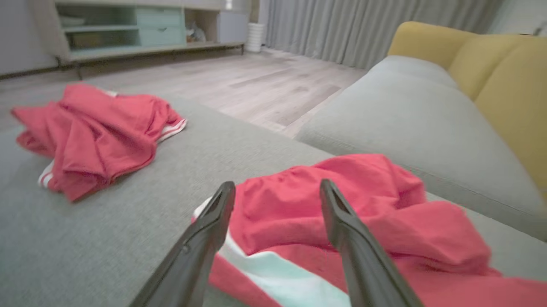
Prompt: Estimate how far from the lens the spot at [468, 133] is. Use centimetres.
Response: 55.4 cm

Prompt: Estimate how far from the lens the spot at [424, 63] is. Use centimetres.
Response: 181.8 cm

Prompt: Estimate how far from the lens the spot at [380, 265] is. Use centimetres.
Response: 6.1 cm

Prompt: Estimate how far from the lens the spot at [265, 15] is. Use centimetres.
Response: 333.3 cm

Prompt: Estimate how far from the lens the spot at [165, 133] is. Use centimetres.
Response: 31.5 cm

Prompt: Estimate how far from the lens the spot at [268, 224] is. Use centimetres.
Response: 16.5 cm

